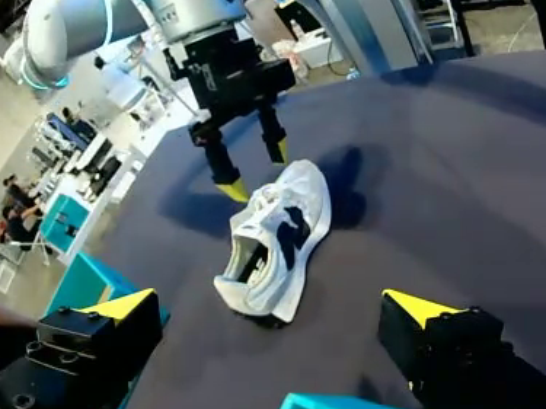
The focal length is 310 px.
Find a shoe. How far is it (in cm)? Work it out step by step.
Pixel: (284, 219)
Opposite edges: (231, 219), (310, 251)
Apparent size = √((310 - 231)² + (251 - 219)²) = 85 px
Actual size ≈ 13.2 cm
Distance from the camera = focal length × actual size / apparent size = 310 × 13.2 / 85 = 48.1 cm
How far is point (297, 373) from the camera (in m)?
0.357
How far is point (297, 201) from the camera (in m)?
0.482
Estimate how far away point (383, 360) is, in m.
0.308
